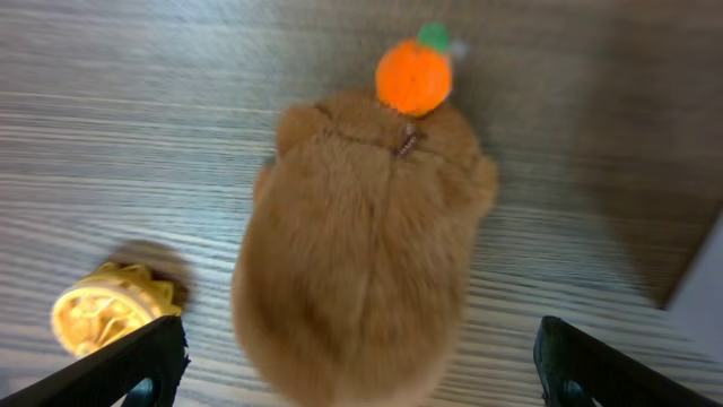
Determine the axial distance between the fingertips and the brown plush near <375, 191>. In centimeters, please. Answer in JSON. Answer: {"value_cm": 1.7}
